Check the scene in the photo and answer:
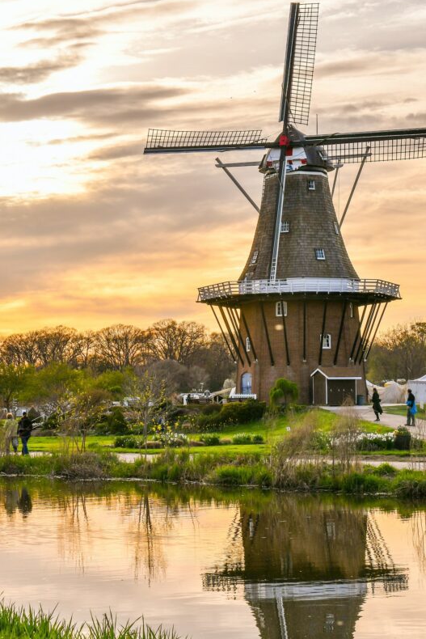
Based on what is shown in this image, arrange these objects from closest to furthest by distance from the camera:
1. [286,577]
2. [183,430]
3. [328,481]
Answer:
[286,577]
[328,481]
[183,430]

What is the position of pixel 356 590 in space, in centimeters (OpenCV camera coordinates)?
(187, 352, 1371)

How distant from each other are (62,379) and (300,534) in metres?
37.3

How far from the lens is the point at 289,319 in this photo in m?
46.1

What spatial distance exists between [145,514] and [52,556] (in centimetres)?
482

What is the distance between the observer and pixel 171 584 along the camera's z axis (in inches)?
560

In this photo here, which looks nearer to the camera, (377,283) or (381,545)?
(381,545)

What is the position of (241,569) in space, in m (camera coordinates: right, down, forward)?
(0.41, 3.62, 15.19)

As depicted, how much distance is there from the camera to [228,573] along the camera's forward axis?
14.9m

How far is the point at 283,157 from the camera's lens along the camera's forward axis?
46.2 meters

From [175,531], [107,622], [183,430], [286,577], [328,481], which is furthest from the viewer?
[183,430]

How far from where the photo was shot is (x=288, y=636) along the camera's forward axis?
11.4m

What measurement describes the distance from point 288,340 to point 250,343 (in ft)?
8.00

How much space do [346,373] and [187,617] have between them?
34.9 meters

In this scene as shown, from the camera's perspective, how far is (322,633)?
11505mm

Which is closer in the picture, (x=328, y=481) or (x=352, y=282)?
(x=328, y=481)

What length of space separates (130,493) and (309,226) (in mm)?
24281

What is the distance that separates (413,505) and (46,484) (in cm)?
1038

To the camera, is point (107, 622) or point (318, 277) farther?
point (318, 277)

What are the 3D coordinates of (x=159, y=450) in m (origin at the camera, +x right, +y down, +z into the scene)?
(-1.68, 4.11, 32.86)

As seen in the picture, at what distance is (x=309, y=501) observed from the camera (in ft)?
73.2

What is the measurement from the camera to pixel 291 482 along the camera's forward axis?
2413 centimetres

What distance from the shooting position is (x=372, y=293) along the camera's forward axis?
151ft
